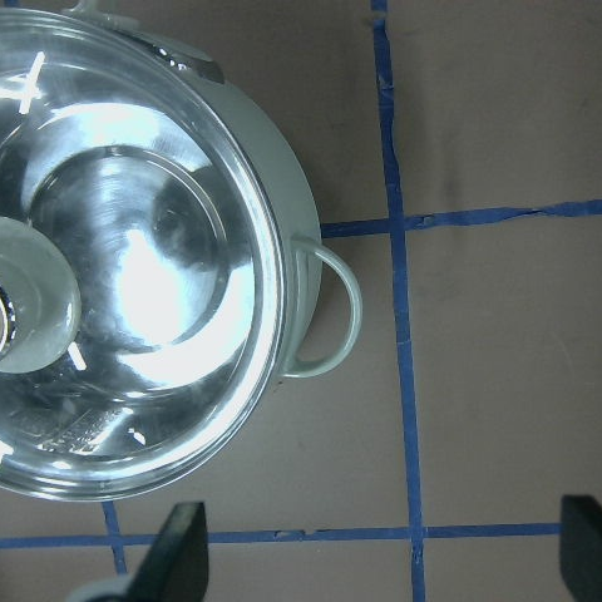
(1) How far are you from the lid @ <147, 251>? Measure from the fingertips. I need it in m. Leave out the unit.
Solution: 0.244
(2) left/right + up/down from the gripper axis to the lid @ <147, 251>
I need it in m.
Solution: 0.126 left / 0.071 up
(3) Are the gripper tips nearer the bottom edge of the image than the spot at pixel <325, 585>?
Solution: no
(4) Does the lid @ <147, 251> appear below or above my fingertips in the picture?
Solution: above
